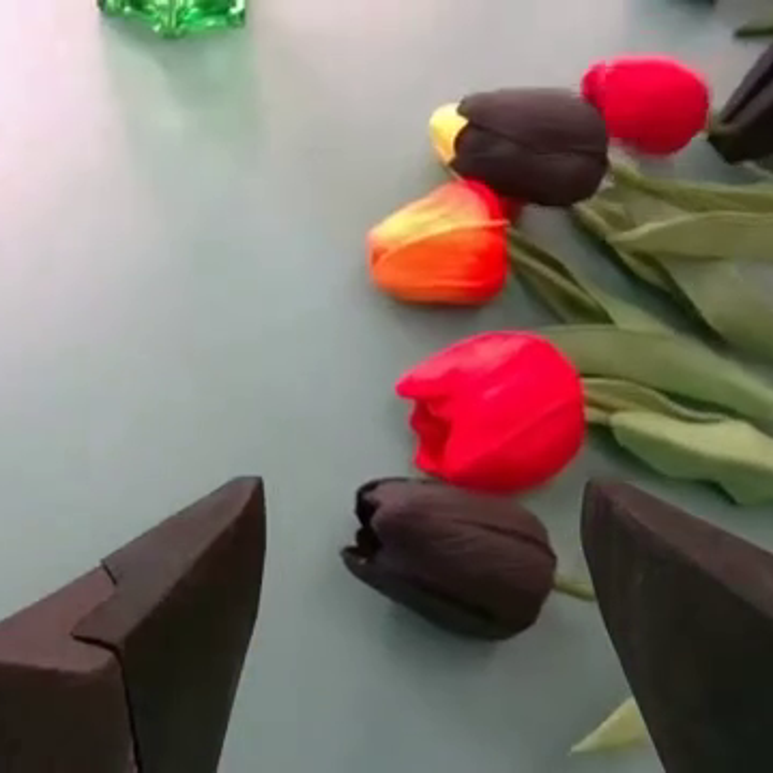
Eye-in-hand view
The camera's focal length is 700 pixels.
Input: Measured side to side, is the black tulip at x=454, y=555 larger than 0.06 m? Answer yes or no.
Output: no
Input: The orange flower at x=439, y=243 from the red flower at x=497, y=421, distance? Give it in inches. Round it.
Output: Looks like 2 in.
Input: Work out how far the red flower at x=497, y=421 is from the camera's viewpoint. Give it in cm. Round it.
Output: It's 18 cm away.
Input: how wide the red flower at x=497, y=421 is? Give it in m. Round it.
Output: Approximately 0.04 m.
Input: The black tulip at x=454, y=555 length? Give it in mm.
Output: Around 45 mm, longest side.
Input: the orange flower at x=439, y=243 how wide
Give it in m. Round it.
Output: I'd say 0.04 m.
